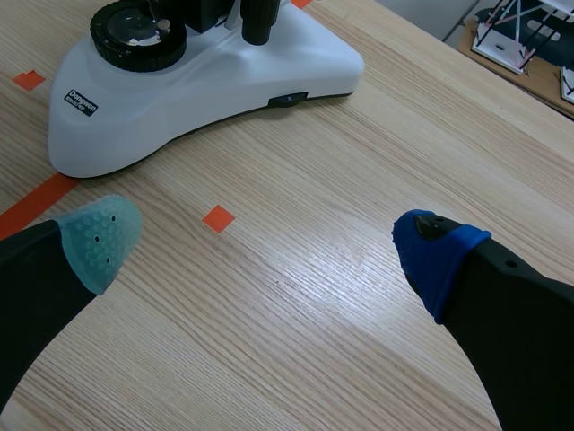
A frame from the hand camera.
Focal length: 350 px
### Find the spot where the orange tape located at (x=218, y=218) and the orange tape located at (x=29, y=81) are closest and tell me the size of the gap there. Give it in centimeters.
approx. 19.4 centimetres

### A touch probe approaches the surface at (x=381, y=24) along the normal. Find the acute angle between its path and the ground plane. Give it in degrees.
approx. 90 deg

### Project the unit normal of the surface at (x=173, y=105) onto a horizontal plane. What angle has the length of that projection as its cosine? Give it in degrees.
approx. 7 deg

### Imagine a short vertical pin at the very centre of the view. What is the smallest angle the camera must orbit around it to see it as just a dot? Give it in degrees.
approx. 28 deg

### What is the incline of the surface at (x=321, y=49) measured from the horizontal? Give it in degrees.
approx. 16 deg

